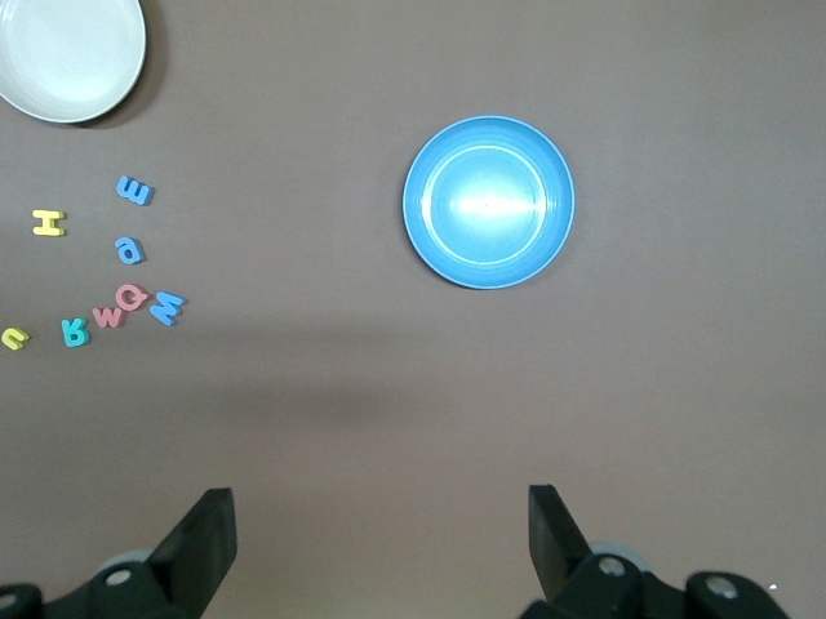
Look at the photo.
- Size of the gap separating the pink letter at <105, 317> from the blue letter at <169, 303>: 3.4 centimetres
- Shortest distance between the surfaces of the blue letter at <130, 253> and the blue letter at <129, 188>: 4.1 centimetres
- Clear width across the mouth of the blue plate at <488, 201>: 18.5 centimetres
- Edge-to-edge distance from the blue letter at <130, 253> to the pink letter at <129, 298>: 2.5 centimetres
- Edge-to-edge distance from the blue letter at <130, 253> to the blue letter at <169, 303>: 4.3 centimetres
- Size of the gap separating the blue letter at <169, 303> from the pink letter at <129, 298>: 1.0 centimetres
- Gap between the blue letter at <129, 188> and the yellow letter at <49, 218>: 7.4 centimetres
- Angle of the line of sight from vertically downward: 6°
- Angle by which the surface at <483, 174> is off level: 1°
